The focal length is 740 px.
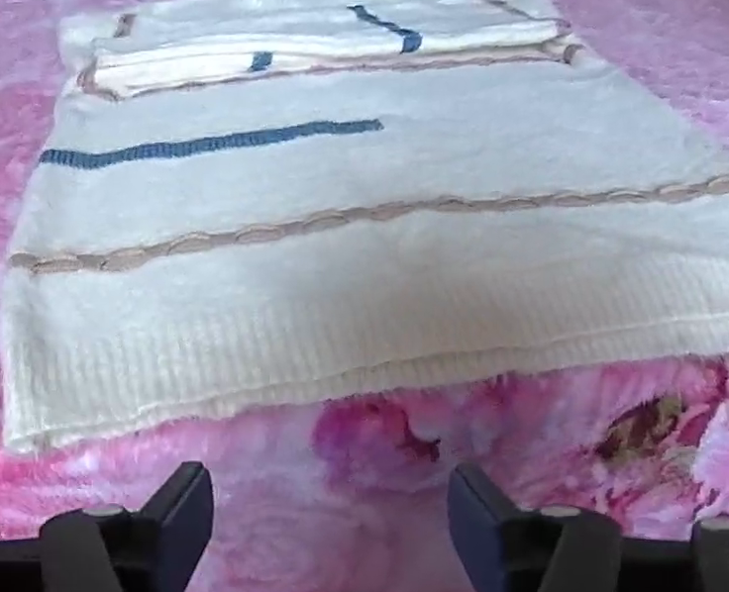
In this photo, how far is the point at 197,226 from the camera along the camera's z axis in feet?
1.28

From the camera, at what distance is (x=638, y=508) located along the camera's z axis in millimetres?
404

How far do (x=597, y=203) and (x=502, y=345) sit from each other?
0.13 metres

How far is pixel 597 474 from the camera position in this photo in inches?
14.91

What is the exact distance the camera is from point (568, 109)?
1.669 feet

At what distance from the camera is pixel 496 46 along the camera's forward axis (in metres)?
0.60

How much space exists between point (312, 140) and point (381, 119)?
2.11 inches

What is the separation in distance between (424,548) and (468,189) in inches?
7.88

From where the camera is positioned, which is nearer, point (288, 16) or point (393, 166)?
point (393, 166)

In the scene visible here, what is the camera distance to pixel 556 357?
330mm

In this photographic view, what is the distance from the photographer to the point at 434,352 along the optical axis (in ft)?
1.07

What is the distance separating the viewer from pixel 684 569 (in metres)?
0.09

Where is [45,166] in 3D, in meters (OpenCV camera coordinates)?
(-0.200, -0.082, 0.431)

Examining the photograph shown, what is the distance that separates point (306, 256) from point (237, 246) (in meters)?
0.04

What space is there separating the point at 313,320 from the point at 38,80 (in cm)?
42.9

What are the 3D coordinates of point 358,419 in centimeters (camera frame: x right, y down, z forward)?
(-0.3, 5.3, 31.5)

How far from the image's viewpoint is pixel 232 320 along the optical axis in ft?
1.10

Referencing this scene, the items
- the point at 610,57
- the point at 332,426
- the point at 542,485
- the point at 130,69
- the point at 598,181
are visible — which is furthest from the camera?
the point at 610,57

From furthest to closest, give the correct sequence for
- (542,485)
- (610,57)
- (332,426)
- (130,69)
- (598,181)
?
(610,57), (130,69), (598,181), (542,485), (332,426)

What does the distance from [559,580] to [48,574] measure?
0.06 meters

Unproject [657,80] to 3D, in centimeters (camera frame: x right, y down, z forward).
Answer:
(25.8, -18.9, 59.7)

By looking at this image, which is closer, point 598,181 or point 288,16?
point 598,181

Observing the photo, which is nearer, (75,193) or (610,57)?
(75,193)
